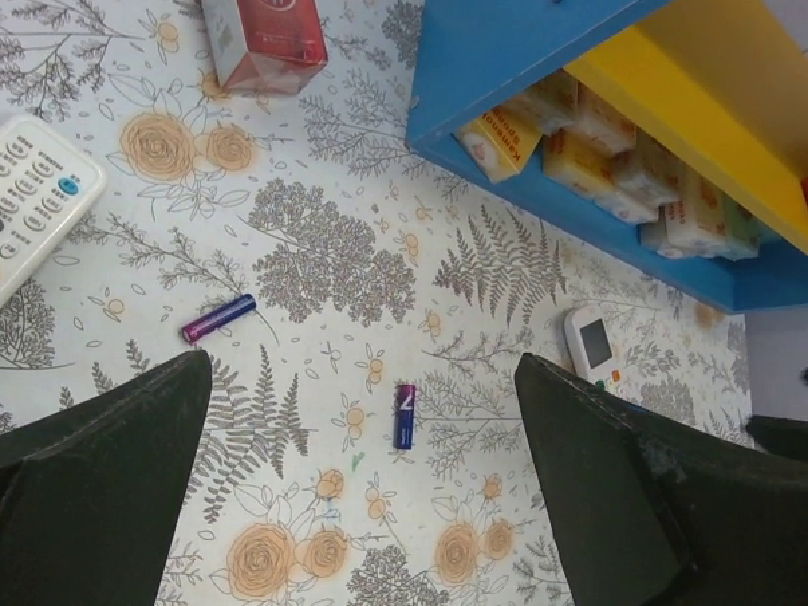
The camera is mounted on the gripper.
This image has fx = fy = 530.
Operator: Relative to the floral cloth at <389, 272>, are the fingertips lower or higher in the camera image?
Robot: lower
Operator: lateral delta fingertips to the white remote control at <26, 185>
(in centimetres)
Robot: 15.2 left
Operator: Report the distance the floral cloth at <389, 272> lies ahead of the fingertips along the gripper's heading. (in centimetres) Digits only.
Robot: 17.0
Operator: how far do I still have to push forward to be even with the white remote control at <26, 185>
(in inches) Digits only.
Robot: 4.2
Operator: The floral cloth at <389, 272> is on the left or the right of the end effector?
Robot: right
